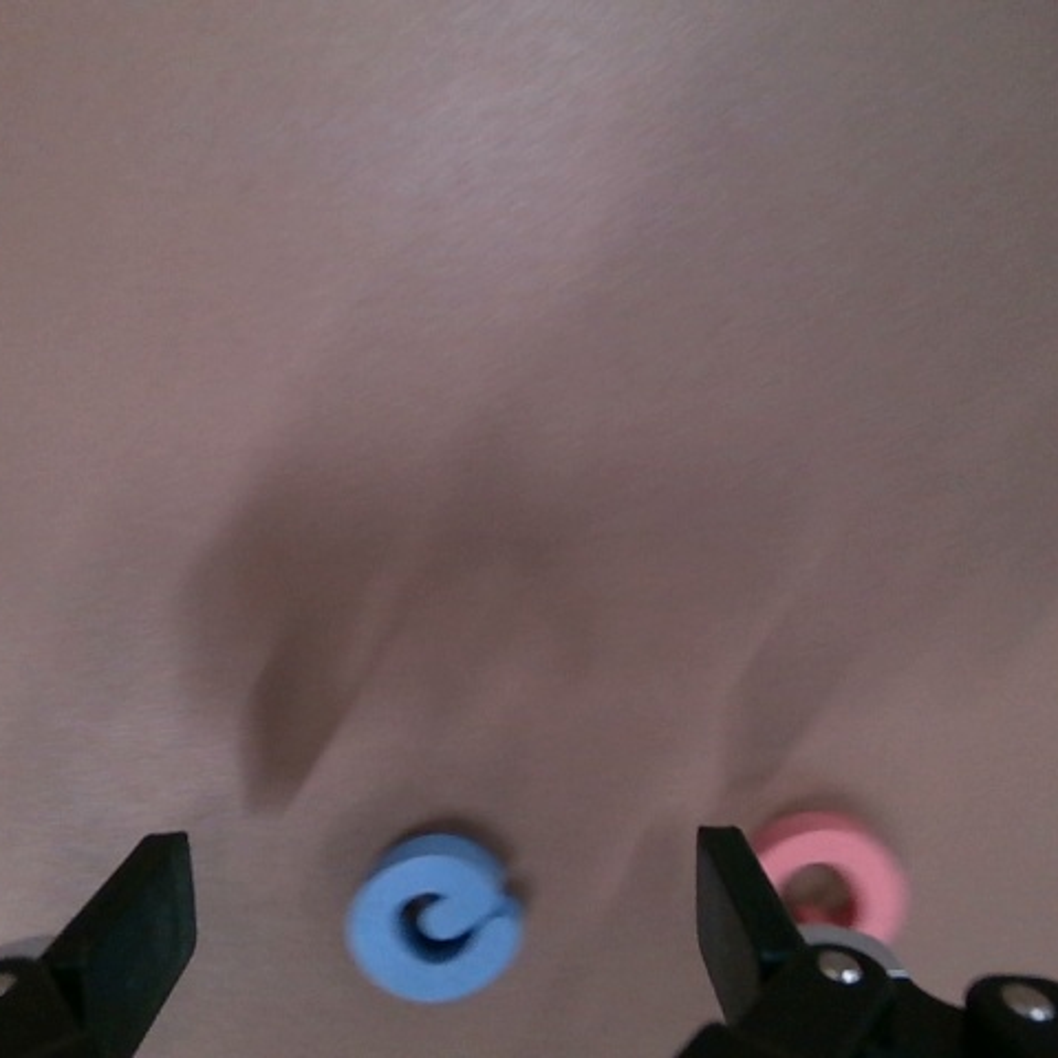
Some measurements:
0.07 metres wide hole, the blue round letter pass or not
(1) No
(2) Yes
(2)
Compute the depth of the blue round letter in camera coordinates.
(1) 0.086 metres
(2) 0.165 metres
(2)
